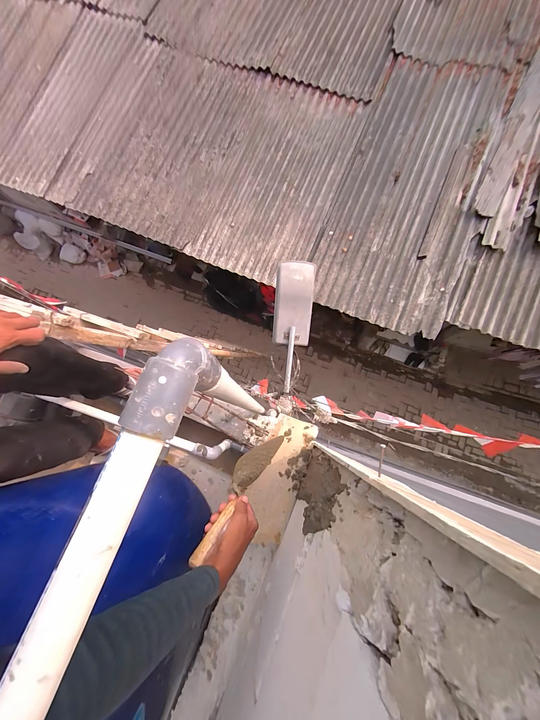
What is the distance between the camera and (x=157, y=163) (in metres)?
2.005

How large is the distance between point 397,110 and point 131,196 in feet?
6.919

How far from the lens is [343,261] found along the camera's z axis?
1836 mm

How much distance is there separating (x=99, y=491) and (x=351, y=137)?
8.854 ft

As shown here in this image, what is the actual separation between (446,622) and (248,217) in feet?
7.236

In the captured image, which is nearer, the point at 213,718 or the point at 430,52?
the point at 213,718

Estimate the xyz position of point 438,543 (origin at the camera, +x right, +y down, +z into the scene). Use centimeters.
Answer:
(12.2, 13.4, 18.4)

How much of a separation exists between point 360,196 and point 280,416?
1925 mm

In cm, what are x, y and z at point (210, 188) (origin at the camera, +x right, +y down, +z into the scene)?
(-46.8, -134.2, 197.8)

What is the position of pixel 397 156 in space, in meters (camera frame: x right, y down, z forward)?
(0.931, -1.491, 1.856)

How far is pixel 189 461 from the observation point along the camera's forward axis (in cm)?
98.9

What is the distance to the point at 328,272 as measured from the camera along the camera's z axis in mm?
1856

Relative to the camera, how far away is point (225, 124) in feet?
7.017

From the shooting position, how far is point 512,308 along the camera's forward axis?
1.702 m

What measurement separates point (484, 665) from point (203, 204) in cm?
238.5

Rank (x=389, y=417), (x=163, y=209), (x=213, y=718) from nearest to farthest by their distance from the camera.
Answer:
(x=213, y=718)
(x=389, y=417)
(x=163, y=209)

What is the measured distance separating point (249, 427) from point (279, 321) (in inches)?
15.72

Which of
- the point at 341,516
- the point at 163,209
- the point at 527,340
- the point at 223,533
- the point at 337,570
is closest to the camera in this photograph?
the point at 337,570

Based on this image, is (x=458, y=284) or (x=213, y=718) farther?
(x=458, y=284)

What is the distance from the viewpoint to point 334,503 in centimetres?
40.8

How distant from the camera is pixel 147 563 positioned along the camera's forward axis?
0.542 metres

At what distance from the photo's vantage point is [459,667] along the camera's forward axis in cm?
13.4

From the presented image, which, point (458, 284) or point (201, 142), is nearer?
point (458, 284)
